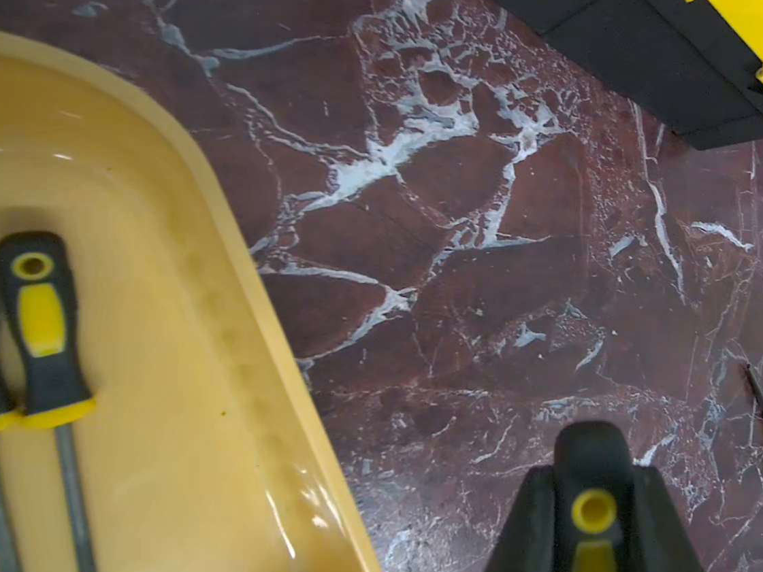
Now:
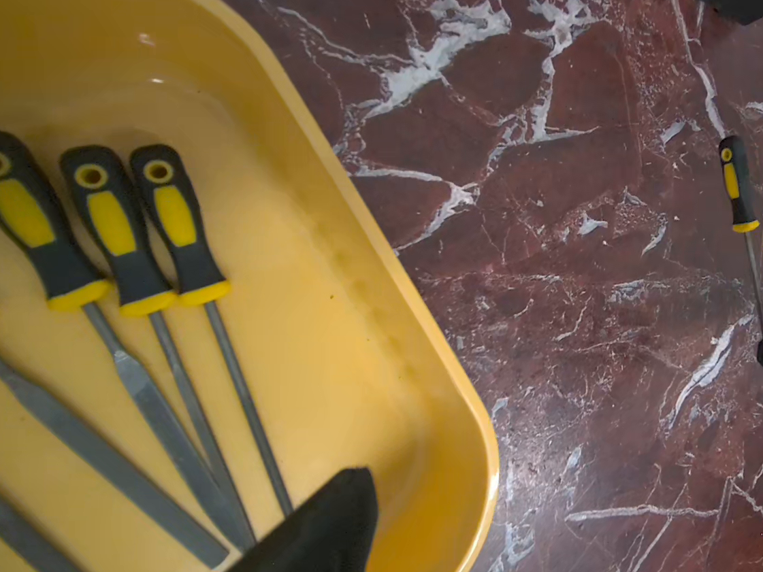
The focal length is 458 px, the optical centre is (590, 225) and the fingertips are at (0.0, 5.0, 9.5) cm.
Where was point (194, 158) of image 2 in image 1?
[86, 249]
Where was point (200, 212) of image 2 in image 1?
[76, 315]
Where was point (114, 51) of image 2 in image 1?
[7, 122]
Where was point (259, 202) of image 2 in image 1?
[158, 302]
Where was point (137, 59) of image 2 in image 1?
[39, 132]
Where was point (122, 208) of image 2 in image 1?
out of view
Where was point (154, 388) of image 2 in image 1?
out of view
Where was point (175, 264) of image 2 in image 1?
[27, 378]
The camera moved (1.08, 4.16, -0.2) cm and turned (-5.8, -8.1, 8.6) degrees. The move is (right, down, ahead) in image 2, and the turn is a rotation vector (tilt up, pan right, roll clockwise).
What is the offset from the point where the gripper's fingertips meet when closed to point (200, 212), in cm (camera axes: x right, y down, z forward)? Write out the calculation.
In image 1: (76, 315)
Lens distortion: small
Corrected for the turn = (76, 315) rotated by (5.8, 8.1, -8.6) degrees = (223, 320)
Disparity in y = 320 − 212 = 108 px
Pixels from centre = 320 − 225 = 95 px
Depth = (focal length × move down − pixels from centre × move ahead) / disparity = (458 × 4.16 − 95 × (-0.2)) / 108 = (1905.28 − (-19)) / 108 = 1924.28 / 108 = 17.8 cm
Right of the camera = (x − centre x) × depth / focal length = (200 − 590) × 17.8 / 458 = -15.2 cm
Down from the camera = (y − centre y) × depth / focal length = (212 − 225) × 17.8 / 458 = -0.5 cm
Offset = (right, down, depth) − fingertips = (-15.2, -0.5, 17.8) − (0.0, 5.0, 9.5) = (-15.2, -5.5, 8.3) cm
Would the fingertips close on that exact spot? no
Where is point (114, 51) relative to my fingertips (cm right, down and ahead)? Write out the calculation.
In image 1: (7, 122)
Lens distortion: small
Corrected for the turn = (7, 122) rotated by (5.8, 8.1, -8.6) degrees = (134, 165)
Disparity in y = 165 − 51 = 114 px
Pixels from centre = 165 − 225 = -60 px
Depth = (focal length × move down − pixels from centre × move ahead) / disparity = (458 × 4.16 − (-60) × (-0.2)) / 114 = (1905.28 − 12) / 114 = 1893.28 / 114 = 16.6 cm
Right of the camera ≈ -17.3 cm
Down from the camera ≈ -6.0 cm
Offset = (right, down, depth) − fingertips = (-17.3, -6.0, 16.6) − (0.0, 5.0, 9.5) = (-17.3, -11.0, 7.1) cm
Would the fingertips close on that exact spot? no
